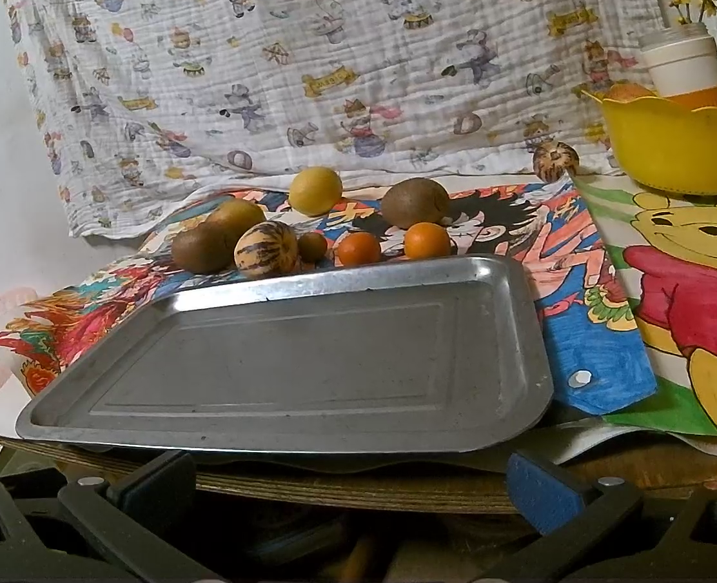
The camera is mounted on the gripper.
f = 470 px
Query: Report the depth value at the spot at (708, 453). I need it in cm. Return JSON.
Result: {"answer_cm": 16.4}
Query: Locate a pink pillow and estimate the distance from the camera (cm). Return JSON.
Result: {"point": null, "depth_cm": null}
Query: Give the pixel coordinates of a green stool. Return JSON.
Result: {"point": null}
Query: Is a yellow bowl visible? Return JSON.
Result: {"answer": true}
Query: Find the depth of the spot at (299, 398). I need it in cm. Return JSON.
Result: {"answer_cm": 28.2}
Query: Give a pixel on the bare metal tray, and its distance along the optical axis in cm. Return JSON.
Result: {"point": [294, 357], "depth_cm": 32.4}
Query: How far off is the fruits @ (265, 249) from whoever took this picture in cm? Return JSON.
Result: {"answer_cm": 40.7}
